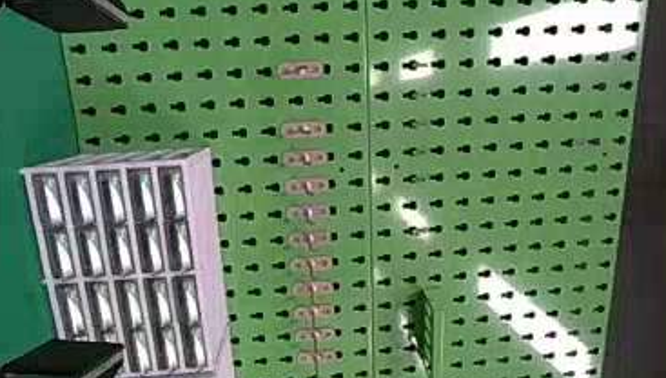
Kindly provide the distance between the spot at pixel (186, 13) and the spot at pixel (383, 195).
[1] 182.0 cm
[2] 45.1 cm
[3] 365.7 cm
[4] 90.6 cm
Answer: [2]
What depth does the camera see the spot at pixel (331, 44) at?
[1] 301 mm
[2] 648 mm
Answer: [2]
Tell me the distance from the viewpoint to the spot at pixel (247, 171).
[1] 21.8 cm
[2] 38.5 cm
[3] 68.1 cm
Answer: [3]
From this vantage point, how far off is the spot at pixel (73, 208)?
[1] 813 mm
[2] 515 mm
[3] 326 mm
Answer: [2]
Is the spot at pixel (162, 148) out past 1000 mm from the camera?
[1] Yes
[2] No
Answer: [2]
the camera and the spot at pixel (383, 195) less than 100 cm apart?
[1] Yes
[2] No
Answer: [1]
